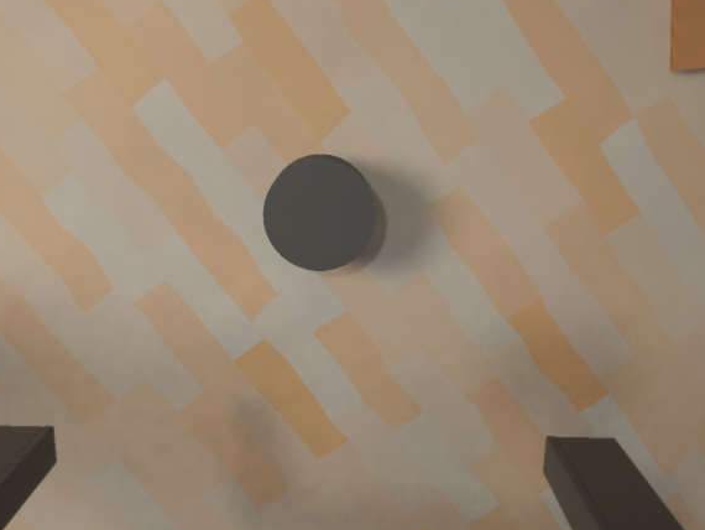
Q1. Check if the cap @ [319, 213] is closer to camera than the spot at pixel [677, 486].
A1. yes

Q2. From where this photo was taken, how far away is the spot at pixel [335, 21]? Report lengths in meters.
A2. It's roughly 0.295 meters from the lens.

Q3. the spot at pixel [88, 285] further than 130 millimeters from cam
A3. yes

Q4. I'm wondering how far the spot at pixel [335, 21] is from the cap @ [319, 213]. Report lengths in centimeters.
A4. Roughly 8.2 centimeters in a straight line.

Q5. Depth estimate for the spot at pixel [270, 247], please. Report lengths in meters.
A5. Looks like 0.316 meters.

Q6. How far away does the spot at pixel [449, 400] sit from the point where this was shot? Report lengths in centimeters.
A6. It's roughly 33.5 centimeters from the lens.

